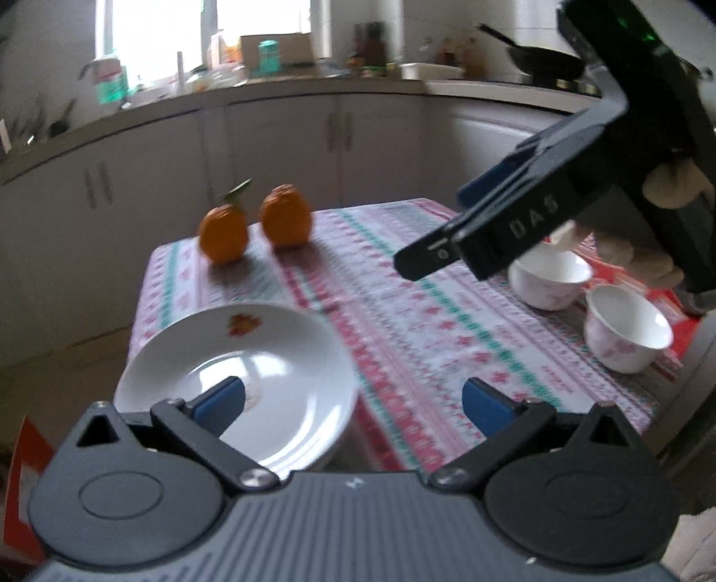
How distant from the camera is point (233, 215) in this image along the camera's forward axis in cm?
42.5

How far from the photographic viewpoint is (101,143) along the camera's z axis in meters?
0.695

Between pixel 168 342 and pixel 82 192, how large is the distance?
36.11 inches

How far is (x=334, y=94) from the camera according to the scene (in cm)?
96.8

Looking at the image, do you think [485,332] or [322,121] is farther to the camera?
[322,121]

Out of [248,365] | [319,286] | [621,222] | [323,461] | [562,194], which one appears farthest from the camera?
[319,286]

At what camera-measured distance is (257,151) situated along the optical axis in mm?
967

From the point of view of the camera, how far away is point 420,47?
1167mm

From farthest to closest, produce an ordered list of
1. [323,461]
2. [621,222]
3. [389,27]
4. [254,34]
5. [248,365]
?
[389,27] → [254,34] → [248,365] → [323,461] → [621,222]

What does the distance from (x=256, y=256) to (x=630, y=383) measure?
1.626 feet

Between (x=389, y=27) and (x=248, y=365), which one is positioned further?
(x=389, y=27)

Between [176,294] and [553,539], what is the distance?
0.438 m

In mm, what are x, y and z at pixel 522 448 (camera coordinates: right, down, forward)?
(40, 36, 68)

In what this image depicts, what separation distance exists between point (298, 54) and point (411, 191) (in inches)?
32.40

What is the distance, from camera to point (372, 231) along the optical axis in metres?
0.537

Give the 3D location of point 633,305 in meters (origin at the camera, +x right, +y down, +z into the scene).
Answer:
(0.318, 0.006, 0.281)

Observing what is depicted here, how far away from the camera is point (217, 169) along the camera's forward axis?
934 millimetres

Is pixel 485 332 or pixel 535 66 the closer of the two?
pixel 485 332

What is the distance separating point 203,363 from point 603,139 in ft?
0.994

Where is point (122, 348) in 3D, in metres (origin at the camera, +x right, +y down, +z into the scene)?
(-0.892, 0.186, 1.048)

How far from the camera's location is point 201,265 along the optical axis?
0.447m

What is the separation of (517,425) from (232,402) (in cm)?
10.4

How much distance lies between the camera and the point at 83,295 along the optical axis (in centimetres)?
88.2
